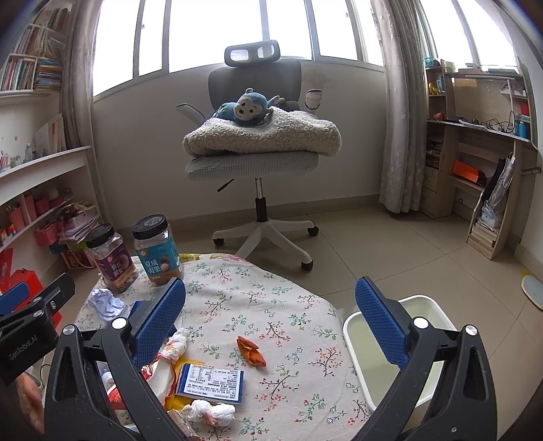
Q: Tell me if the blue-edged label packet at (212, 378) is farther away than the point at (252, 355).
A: no
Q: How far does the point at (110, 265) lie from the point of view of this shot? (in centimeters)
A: Depth: 39.8 centimetres.
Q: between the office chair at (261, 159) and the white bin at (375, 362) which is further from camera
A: My answer is the office chair.
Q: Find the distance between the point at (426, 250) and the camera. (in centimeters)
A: Approximately 89.3 centimetres.
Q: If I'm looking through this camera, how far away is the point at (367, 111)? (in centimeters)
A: About 122.7 centimetres.
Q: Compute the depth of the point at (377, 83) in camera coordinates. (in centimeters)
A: 114.8 centimetres or so.
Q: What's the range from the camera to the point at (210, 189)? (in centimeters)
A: The depth is 129.2 centimetres.
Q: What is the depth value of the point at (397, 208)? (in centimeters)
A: About 123.4 centimetres.
